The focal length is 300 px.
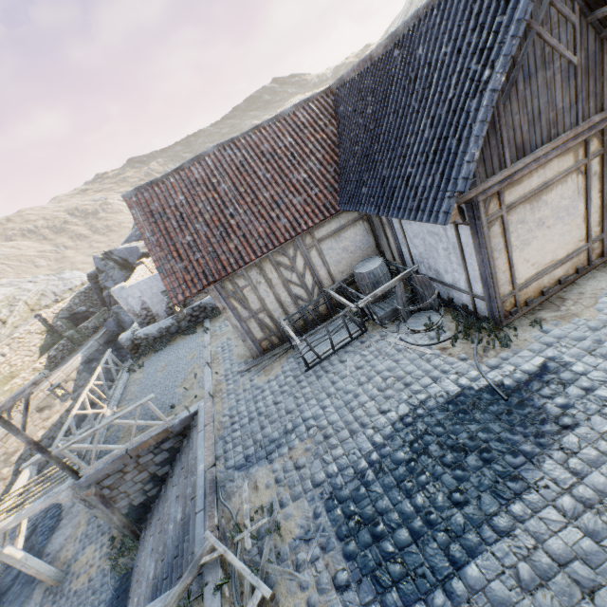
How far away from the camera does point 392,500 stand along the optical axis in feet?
15.5

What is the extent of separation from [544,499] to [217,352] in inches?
391

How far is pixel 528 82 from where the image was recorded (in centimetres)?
486

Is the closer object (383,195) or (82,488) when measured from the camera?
(383,195)

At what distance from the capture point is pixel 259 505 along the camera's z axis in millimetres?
5457

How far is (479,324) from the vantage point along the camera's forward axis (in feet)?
22.1

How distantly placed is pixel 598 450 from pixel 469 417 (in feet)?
5.24

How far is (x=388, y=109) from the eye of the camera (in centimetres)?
686

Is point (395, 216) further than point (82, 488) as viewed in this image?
No

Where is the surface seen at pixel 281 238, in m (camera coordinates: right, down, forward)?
(-0.63, -1.83, 8.57)

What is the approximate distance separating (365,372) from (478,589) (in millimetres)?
4094

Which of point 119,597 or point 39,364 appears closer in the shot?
point 119,597

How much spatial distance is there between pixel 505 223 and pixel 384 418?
170 inches

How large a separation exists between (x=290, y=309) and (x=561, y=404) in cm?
663

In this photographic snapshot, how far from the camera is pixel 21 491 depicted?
32.8ft

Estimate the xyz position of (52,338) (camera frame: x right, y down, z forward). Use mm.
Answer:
(-17874, 2467, 21625)

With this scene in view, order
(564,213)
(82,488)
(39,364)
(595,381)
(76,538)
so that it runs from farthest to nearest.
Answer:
(39,364), (76,538), (82,488), (564,213), (595,381)

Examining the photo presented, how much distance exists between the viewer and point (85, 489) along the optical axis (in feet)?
28.6

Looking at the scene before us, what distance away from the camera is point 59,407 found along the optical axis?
17.6 metres

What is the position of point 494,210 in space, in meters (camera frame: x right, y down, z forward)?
(3.44, -1.68, 5.47)

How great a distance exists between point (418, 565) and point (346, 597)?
3.43 ft

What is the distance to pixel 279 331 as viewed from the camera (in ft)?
31.5

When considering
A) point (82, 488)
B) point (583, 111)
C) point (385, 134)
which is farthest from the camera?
point (82, 488)
